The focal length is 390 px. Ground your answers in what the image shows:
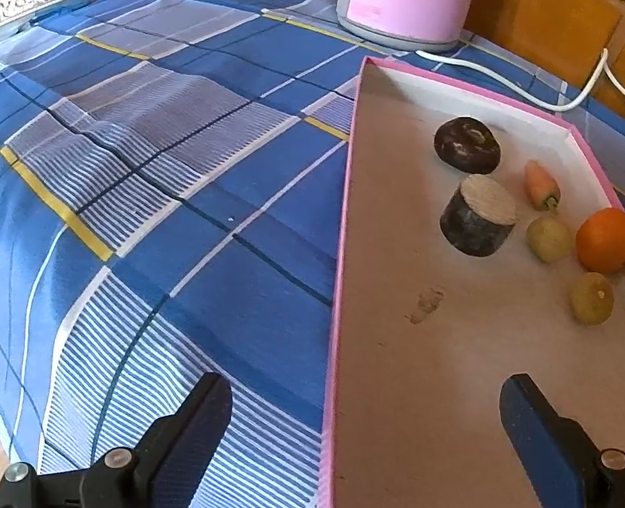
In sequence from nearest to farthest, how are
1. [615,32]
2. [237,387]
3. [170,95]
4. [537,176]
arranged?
[237,387]
[537,176]
[170,95]
[615,32]

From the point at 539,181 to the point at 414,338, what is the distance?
0.149m

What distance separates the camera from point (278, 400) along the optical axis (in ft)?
0.459

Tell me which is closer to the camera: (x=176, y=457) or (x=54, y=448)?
(x=176, y=457)

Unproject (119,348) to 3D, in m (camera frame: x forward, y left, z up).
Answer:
(0.147, 0.081, -0.038)

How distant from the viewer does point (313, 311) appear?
16.3 cm

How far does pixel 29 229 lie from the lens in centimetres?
17.6

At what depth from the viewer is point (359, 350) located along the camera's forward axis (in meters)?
0.150

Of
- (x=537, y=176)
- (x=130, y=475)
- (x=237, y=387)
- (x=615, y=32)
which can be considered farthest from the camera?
(x=615, y=32)

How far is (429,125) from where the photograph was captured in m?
0.258

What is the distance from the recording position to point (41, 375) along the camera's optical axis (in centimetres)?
15.8

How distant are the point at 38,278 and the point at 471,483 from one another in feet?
0.710

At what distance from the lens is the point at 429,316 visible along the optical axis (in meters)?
0.163

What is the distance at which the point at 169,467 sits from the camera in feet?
0.233

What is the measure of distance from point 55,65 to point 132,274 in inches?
11.74

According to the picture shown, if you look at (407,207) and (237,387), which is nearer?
(237,387)

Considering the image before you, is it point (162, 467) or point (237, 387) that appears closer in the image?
point (162, 467)

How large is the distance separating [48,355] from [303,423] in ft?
0.418

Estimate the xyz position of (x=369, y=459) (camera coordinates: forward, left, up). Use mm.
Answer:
(123, -18, -72)

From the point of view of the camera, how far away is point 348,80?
0.968 feet

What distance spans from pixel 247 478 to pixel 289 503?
0.018 m

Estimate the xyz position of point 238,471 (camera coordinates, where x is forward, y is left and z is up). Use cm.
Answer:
(12.8, 2.9, -7.9)

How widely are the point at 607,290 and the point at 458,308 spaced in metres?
0.085
